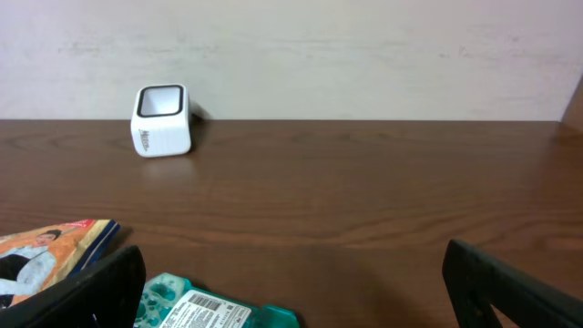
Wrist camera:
- How should I move, left or right, to get my gripper in line with the snack bag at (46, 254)?
= left
- Along the tool's pointing axis, how far past the tip is the snack bag? Use m. Leave out the unit.
= 0.116
